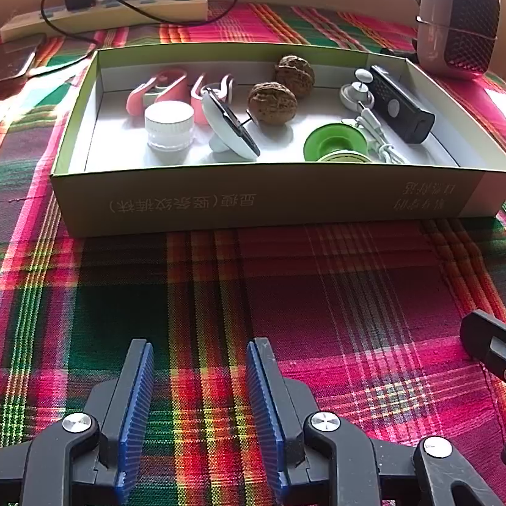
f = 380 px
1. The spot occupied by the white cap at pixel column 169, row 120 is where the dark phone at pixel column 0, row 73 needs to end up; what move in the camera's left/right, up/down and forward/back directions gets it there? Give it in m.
right 0.16 meters, then down 0.09 meters, then back 0.08 meters
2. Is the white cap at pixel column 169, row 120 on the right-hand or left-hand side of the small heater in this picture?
left
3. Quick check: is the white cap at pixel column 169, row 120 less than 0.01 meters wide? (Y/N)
N
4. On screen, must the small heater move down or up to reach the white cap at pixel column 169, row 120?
down
